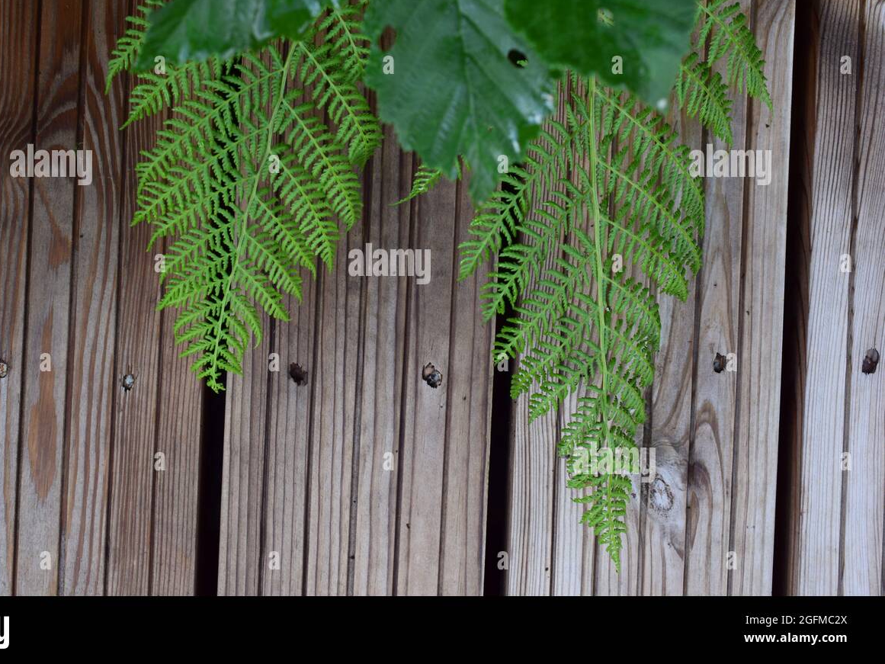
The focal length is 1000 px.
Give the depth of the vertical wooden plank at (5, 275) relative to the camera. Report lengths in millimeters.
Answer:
roughly 519 millimeters
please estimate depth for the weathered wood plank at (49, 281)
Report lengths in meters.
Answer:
roughly 0.519 meters
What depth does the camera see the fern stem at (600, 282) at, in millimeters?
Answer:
roughly 494 millimeters
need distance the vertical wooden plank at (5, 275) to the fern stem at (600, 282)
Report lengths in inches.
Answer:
roughly 12.0 inches
